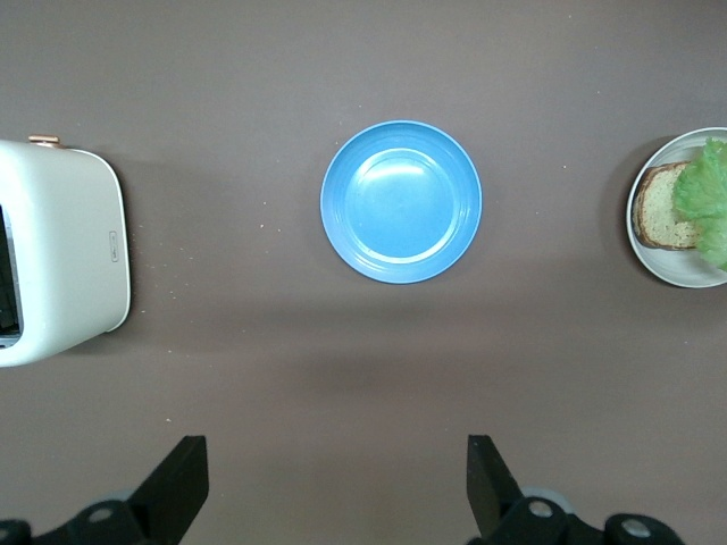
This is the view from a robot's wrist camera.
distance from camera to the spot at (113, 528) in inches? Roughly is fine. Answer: 4
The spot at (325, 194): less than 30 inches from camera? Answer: yep
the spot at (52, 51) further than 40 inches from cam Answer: nope
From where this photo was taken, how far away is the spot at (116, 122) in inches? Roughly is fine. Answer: 22
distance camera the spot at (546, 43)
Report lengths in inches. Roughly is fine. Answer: 21
